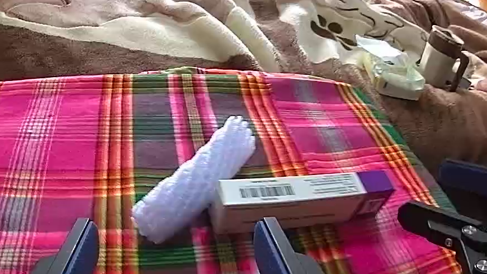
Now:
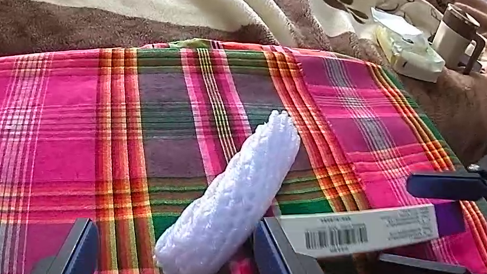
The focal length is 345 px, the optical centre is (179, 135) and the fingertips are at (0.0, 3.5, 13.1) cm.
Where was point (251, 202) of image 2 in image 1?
[206, 180]
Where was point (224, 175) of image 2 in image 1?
[188, 162]
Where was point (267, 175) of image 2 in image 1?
[221, 163]
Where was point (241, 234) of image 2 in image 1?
[197, 203]
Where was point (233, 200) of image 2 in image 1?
[190, 177]
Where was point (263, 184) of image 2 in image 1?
[217, 169]
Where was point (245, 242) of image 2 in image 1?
[203, 211]
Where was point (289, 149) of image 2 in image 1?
[242, 145]
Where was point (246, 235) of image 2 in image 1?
[202, 205]
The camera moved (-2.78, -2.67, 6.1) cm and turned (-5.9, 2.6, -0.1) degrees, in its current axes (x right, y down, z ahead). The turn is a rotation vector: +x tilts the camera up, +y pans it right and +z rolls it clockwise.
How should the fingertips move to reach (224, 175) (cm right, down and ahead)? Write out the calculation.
Match in image 1: (188, 162)
Lens distortion: small
With the camera's turn undone = (188, 162) rotated by (5.9, -2.6, 0.1) degrees = (172, 126)
Shift in x = 172 − 224 = -52 px
Pixels from centre = 172 − 179 = -7 px
Depth = (focal length × move right − pixels from centre × move ahead) / shift = (345 × (-2.78) − (-7) × 6.1) / (-52) = (-959.1 − (-42.7)) / (-52) = -916.4 / (-52) = 17.6 cm
Right of the camera = (x − centre x) × depth / focal length = (224 − 179) × 17.6 / 345 = 2.3 cm
Down from the camera = (y − centre y) × depth / focal length = (175 − 135) × 17.6 / 345 = 2.0 cm
From the fingertips = (right, down, depth) − fingertips = (2.3, 2.0, 17.6) − (0.0, 3.5, 13.1) = (2.3, -1.5, 4.5) cm
Between the fingers? no
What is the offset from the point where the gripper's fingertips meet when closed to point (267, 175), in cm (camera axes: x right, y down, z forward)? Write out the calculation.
Match in image 1: (221, 163)
Lens distortion: small
With the camera's turn undone = (221, 163) rotated by (5.9, -2.6, 0.1) degrees = (205, 127)
Shift in x = 205 − 267 = -62 px
Pixels from centre = 205 − 179 = 26 px
Depth = (focal length × move right − pixels from centre × move ahead) / shift = (345 × (-2.78) − 26 × 6.1) / (-62) = (-959.1 − 158.6) / (-62) = -1117.7 / (-62) = 18.0 cm
Right of the camera = (x − centre x) × depth / focal length = (267 − 179) × 18.0 / 345 = 4.6 cm
Down from the camera = (y − centre y) × depth / focal length = (175 − 135) × 18.0 / 345 = 2.1 cm
From the fingertips = (right, down, depth) − fingertips = (4.6, 2.1, 18.0) − (0.0, 3.5, 13.1) = (4.6, -1.4, 4.9) cm
Between the fingers? no
